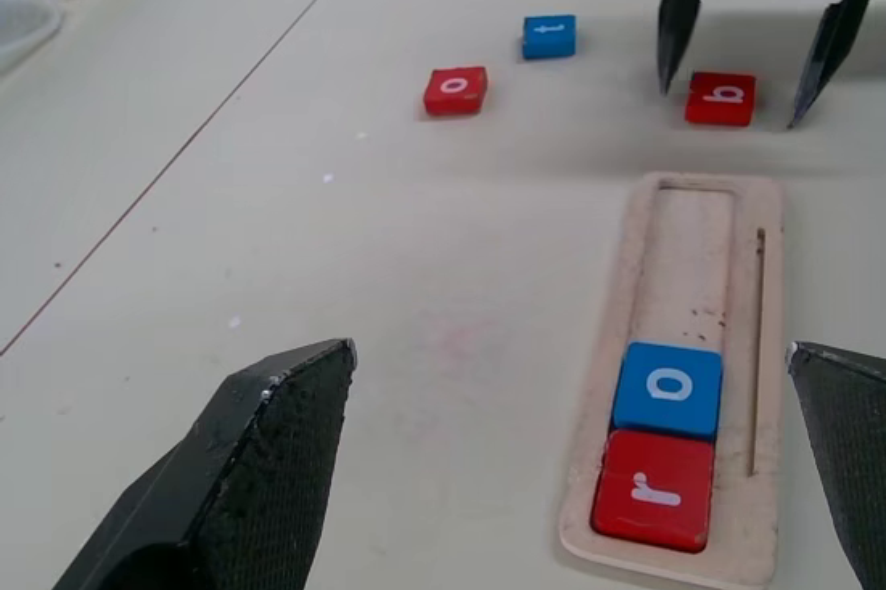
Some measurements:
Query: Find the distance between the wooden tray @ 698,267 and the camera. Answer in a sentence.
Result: The depth is 23.0 centimetres.
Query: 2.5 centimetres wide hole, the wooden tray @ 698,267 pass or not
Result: no
